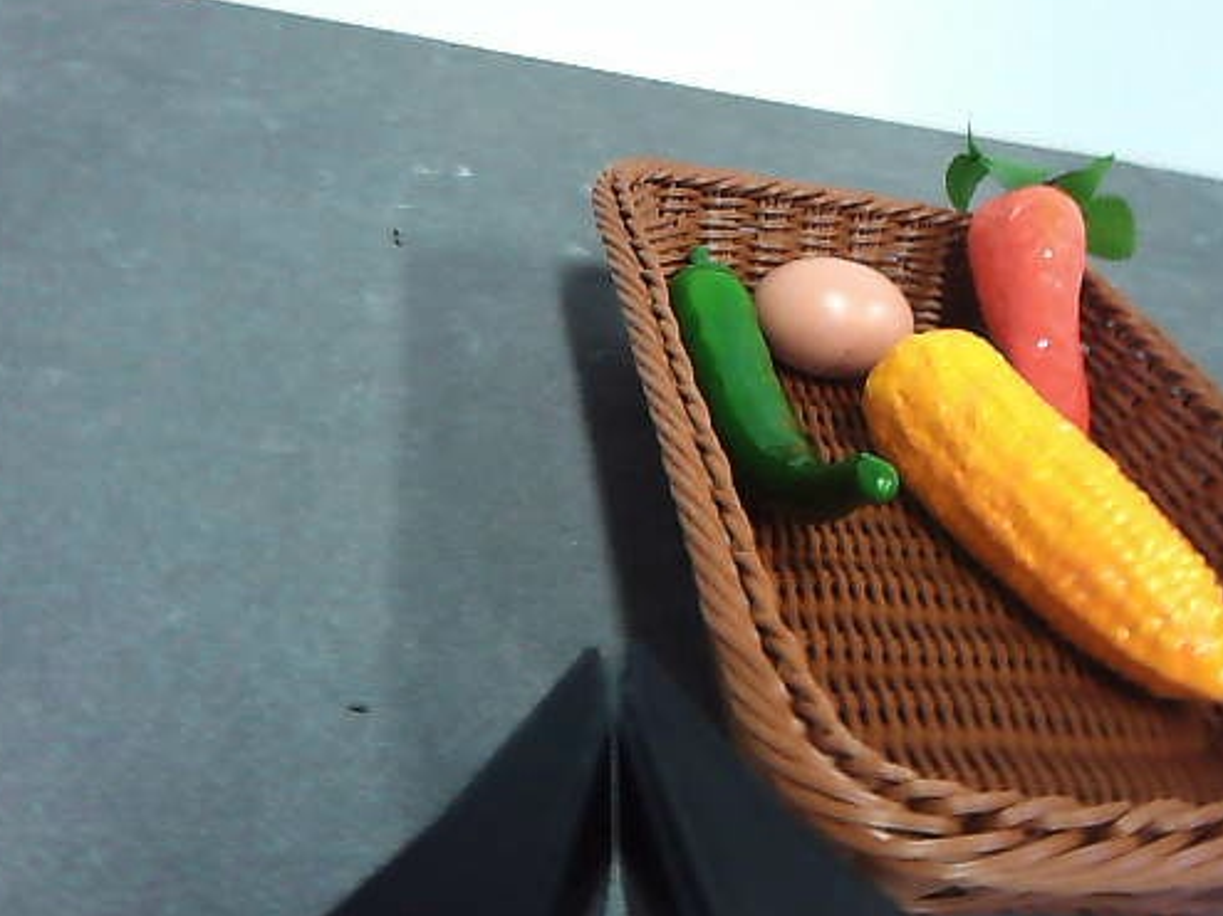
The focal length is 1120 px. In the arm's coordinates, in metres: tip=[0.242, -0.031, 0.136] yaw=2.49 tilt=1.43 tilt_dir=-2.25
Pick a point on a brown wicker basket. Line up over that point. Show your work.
Brown wicker basket: at (795, 652)
Spot straight below the gripper: below the picture
Error right in the picture ≈ 0.044 m
Error up in the picture ≈ 0.070 m
Picture right, in the arm's axes = (cos(yaw), sin(yaw)) = (cos(2.49), sin(2.49)) = (-0.795, 0.606)
Picture up, in the arm's axes = (-sin(yaw), cos(yaw)) = (-0.606, -0.795)
Move = error right × picture right + error up × picture up = 0.044 × (-0.795, 0.606) + 0.070 × (-0.606, -0.795) = (-0.077, -0.029) m
Target = tip + move = (0.242, -0.031) + (-0.077, -0.029) = (0.165, -0.060) m
Length of the move = √((-0.077)² + (-0.029)²) = 0.082 m
Lined up before the move (within 0.02 m)? 0.082 ≥ 0.02, so no
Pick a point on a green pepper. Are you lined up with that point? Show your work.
Green pepper: at (751, 387)
Spot straight below the gripper: below the picture
Error right in the picture ≈ 0.057 m
Error up in the picture ≈ 0.216 m
Picture right, in the arm's axes = (cos(yaw), sin(yaw)) = (cos(2.49), sin(2.49)) = (-0.795, 0.606)
Picture up, in the arm's axes = (-sin(yaw), cos(yaw)) = (-0.606, -0.795)
Move = error right × picture right + error up × picture up = 0.057 × (-0.795, 0.606) + 0.216 × (-0.606, -0.795) = (-0.176, -0.137) m
Target = tip + move = (0.242, -0.031) + (-0.176, -0.137) = (0.066, -0.168) m
Length of the move = √((-0.176)² + (-0.137)²) = 0.223 m
Lined up (within 0.02 m)? 0.223 ≥ 0.02, so no
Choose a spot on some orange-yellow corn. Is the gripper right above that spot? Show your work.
Orange-yellow corn: at (1055, 513)
Spot straight below the gripper: below the picture
Error right in the picture ≈ 0.134 m
Error up in the picture ≈ 0.162 m
Picture right, in the arm's axes = (cos(yaw), sin(yaw)) = (cos(2.49), sin(2.49)) = (-0.795, 0.606)
Picture up, in the arm's axes = (-sin(yaw), cos(yaw)) = (-0.606, -0.795)
Move = error right × picture right + error up × picture up = 0.134 × (-0.795, 0.606) + 0.162 × (-0.606, -0.795) = (-0.205, -0.048) m
Target = tip + move = (0.242, -0.031) + (-0.205, -0.048) = (0.037, -0.079) m
Length of the move = √((-0.205)² + (-0.048)²) = 0.211 m
Lined up (within 0.02 m)? 0.211 ≥ 0.02, so no
